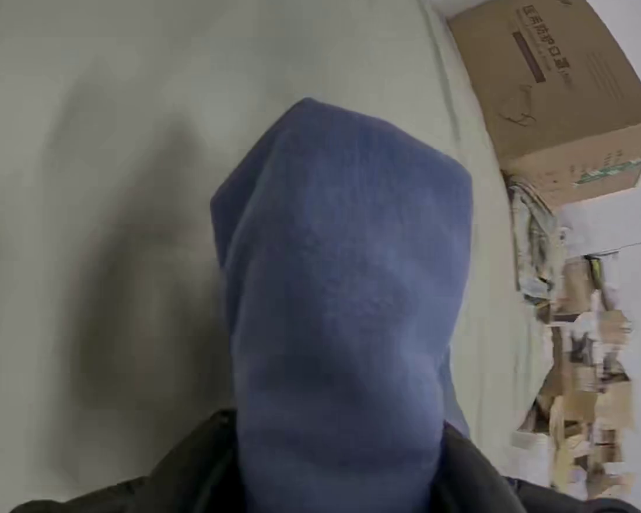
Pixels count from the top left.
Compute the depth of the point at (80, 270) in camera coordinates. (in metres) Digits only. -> 0.085
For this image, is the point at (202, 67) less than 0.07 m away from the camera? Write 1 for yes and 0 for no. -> 0
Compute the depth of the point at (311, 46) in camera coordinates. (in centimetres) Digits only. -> 20.6
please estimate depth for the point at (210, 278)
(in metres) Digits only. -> 0.120
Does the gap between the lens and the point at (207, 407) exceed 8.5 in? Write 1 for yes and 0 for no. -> 0
